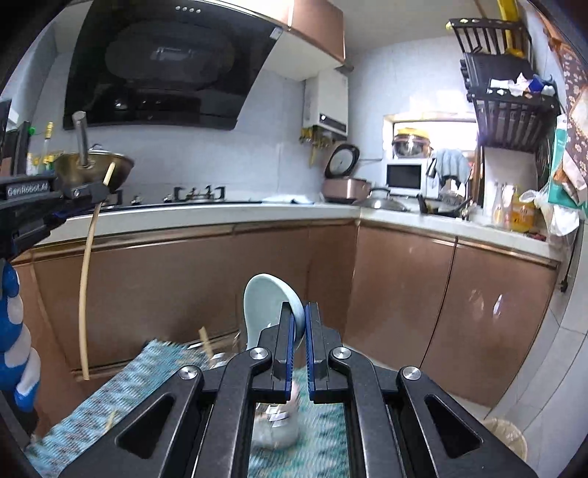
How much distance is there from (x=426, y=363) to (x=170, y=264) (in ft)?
3.385

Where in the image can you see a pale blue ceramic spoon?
(264, 305)

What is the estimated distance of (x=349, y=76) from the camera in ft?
4.743

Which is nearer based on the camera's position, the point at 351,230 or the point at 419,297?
the point at 419,297

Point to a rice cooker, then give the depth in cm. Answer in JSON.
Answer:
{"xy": [347, 184], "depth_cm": 133.9}

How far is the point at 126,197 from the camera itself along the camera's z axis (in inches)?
31.06

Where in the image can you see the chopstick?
[83, 294]

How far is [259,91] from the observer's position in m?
1.096

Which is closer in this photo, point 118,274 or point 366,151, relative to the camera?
point 118,274

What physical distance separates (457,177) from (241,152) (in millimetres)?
1159

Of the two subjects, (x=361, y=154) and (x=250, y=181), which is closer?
(x=250, y=181)

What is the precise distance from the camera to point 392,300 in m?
0.909

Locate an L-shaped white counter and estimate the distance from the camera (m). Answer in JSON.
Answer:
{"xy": [220, 213], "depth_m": 0.551}

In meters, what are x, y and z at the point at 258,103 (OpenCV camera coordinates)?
(-0.239, -0.862, 1.117)

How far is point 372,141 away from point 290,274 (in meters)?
1.232

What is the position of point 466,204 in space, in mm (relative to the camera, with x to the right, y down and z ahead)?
(854, -233, 909)

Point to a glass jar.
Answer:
(275,430)

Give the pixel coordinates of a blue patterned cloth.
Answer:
(121,389)

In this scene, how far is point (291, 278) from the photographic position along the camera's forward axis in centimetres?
78.6

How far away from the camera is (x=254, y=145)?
117.2 centimetres

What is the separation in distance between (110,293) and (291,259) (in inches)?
22.44

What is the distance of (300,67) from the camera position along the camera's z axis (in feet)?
3.402

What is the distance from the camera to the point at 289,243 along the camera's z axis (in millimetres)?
744
